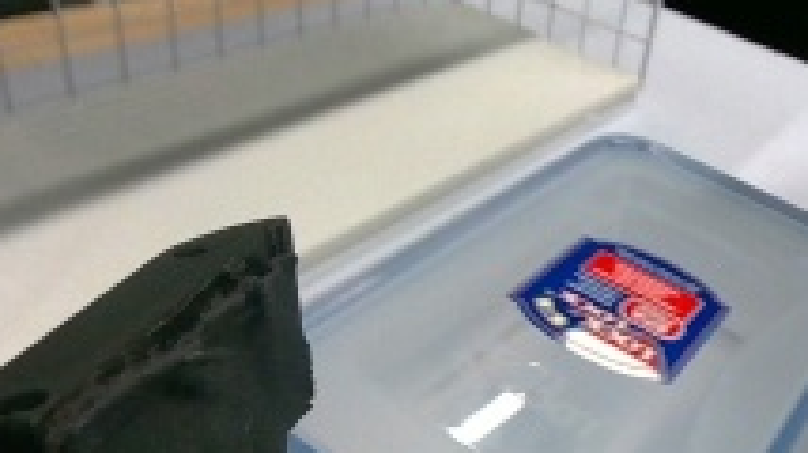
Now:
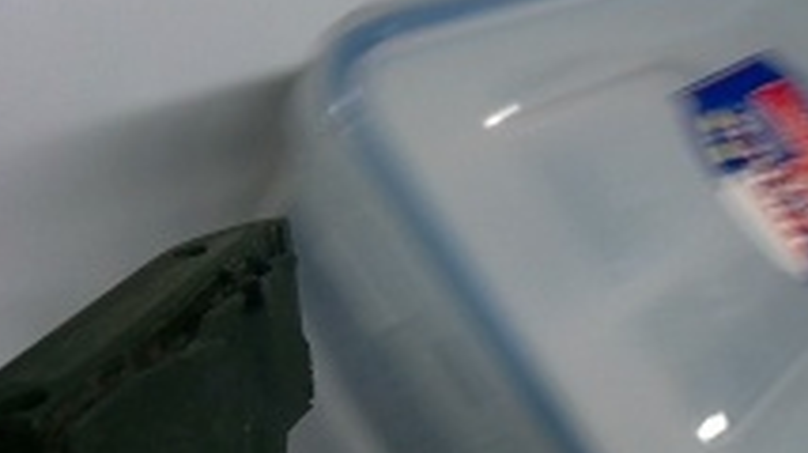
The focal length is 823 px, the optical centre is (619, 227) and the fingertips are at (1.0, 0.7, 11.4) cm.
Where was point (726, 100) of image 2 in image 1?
[561, 280]
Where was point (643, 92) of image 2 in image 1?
[488, 301]
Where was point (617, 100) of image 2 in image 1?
[467, 315]
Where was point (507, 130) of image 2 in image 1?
[377, 373]
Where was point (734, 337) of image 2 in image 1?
[604, 445]
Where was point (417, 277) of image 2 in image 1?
out of view
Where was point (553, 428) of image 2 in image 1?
out of view
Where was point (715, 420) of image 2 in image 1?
out of view
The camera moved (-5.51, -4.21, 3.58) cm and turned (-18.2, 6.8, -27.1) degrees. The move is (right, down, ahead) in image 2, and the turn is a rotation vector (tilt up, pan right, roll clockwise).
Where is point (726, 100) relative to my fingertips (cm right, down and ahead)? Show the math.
In image 1: (561, 280)
Lens distortion: small
Corrected for the turn = (561, 280) rotated by (18.2, -6.8, 27.1) degrees = (505, -36)
Parallax in x = 505 - 726 = -221 px
Pixels from centre = 505 - 619 = -114 px
Depth = (focal length * move right - pixels from centre * move ahead) / parallax = (823 * (-5.51) - (-114) * 3.58) / (-221) = (-4534.73 - (-408.12)) / (-221) = -4126.61 / (-221) = 18.7 cm
Right of the camera = (x - centre x) * depth / focal length = (726 - 619) * 18.7 / 823 = 2.4 cm
Down from the camera = (y - centre y) * depth / focal length = (100 - 227) * 18.7 / 823 = -2.9 cm
From the fingertips = (right, down, depth) - fingertips = (2.4, -2.9, 18.7) - (1.0, 0.7, 11.4) = (1.4, -3.6, 7.3) cm
Between the fingers? no
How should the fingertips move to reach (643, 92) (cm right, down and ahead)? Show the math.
In image 1: (488, 301)
Lens distortion: small
Corrected for the turn = (488, 301) rotated by (18.2, -6.8, 27.1) degrees = (425, -53)
Parallax in x = 425 - 643 = -218 px
Pixels from centre = 425 - 619 = -194 px
Depth = (focal length * move right - pixels from centre * move ahead) / parallax = (823 * (-5.51) - (-194) * 3.58) / (-218) = (-4534.73 - (-694.52)) / (-218) = -3840.21 / (-218) = 17.6 cm
Right of the camera = (x - centre x) * depth / focal length = (643 - 619) * 17.6 / 823 = 0.5 cm
Down from the camera = (y - centre y) * depth / focal length = (92 - 227) * 17.6 / 823 = -2.9 cm
From the fingertips = (right, down, depth) - fingertips = (0.5, -2.9, 17.6) - (1.0, 0.7, 11.4) = (-0.5, -3.6, 6.2) cm
Between the fingers? no
